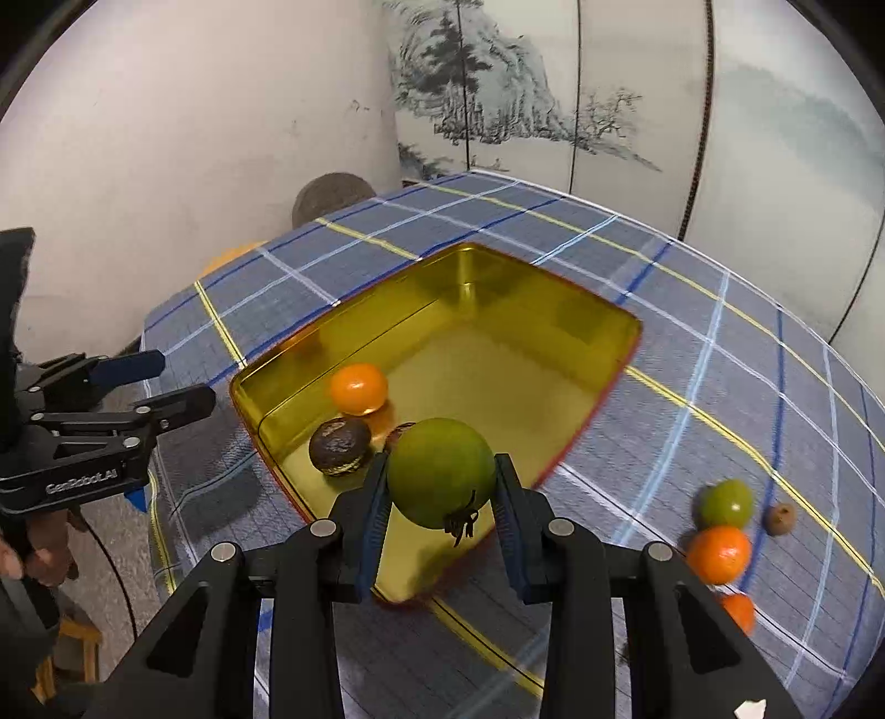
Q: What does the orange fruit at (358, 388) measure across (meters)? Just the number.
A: 0.038
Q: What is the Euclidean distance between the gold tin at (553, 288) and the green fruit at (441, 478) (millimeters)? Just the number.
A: 212
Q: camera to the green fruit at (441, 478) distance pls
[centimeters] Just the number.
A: 9.4
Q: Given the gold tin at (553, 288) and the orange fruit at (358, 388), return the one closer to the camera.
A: orange fruit
